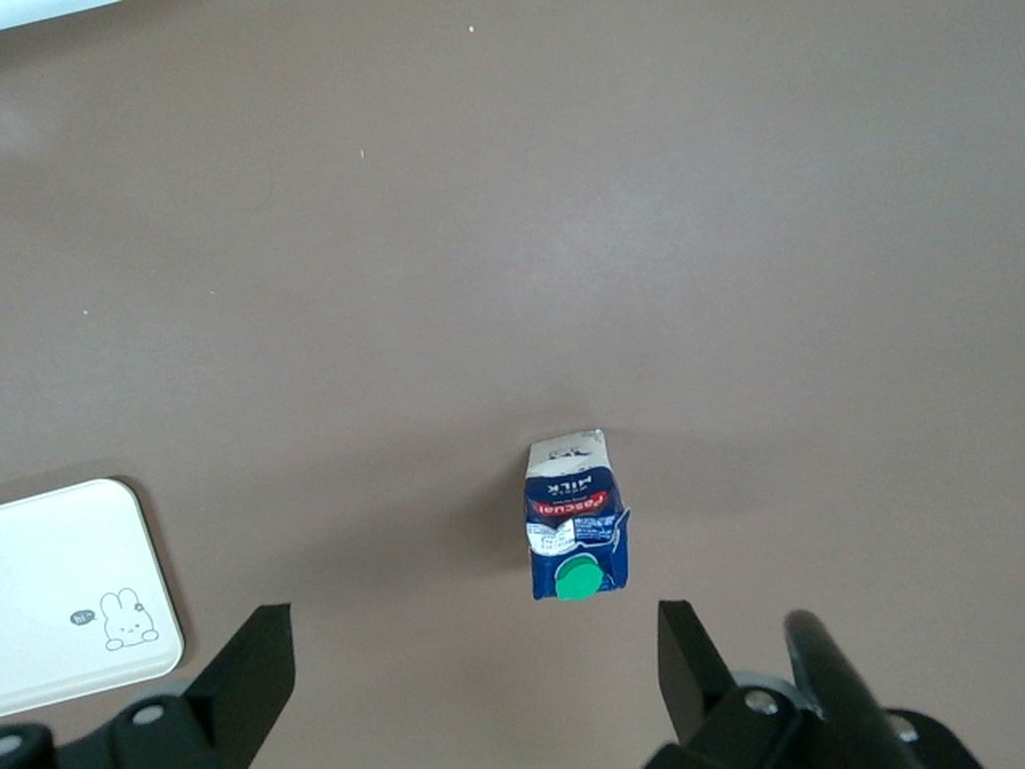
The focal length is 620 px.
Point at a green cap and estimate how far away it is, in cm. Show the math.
Location: (578, 575)
Endpoints: (556, 577), (602, 577)
Apparent size = 602 - 556 = 46 px
True size ~ 3.4 cm
Distance from the camera = focal length * true size / apparent size = 620 * 3.4 / 46 = 45.8 cm
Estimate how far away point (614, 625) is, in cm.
64.6
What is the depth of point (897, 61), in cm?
57.7
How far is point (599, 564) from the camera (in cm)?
44.1
